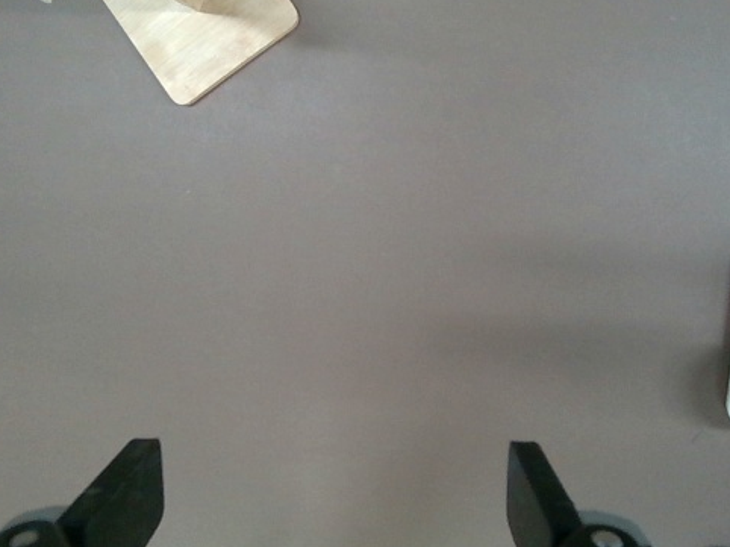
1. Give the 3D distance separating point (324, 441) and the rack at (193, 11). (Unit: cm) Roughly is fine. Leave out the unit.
49
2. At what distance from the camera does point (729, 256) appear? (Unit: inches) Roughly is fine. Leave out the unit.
24
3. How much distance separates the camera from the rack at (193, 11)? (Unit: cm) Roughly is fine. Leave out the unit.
60
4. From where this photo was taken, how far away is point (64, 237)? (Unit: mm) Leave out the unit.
658
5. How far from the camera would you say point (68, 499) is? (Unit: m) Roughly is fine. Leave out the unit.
0.72
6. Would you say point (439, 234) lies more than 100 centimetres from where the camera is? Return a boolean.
False
